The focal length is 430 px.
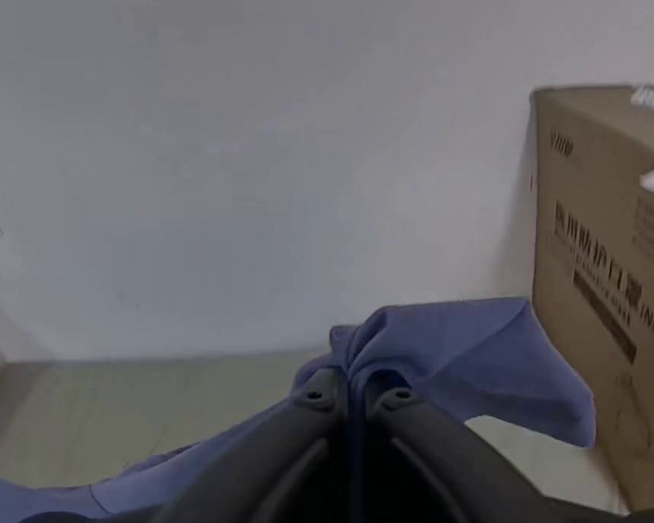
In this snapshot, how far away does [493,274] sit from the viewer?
89.7 cm

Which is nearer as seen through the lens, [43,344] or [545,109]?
[545,109]

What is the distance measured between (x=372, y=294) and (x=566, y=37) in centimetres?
65.4

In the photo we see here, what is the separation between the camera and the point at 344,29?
0.651 metres

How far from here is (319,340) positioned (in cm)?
98.6

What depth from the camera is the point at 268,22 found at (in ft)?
2.127

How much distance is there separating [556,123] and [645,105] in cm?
16.4

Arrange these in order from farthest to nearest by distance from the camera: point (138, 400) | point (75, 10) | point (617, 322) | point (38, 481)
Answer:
1. point (138, 400)
2. point (38, 481)
3. point (75, 10)
4. point (617, 322)

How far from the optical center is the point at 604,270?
22.30 inches

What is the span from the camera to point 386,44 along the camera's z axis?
662 millimetres

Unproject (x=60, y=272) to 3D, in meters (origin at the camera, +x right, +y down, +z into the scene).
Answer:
(-0.644, 0.046, 0.924)

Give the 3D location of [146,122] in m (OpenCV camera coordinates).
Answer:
(-0.347, -0.254, 0.742)

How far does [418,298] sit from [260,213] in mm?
385

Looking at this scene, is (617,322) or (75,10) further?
(75,10)

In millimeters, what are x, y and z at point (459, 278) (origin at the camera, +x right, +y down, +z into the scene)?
(285, 42, 902)

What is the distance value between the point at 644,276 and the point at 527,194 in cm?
37.9

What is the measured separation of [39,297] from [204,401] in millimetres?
527

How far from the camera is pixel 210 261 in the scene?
0.889 metres

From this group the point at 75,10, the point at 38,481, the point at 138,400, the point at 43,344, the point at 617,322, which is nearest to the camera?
the point at 617,322

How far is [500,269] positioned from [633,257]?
0.413 metres

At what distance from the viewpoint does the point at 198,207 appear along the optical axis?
0.828 metres

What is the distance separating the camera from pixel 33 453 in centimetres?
76.8

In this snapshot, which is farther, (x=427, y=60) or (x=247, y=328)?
(x=247, y=328)
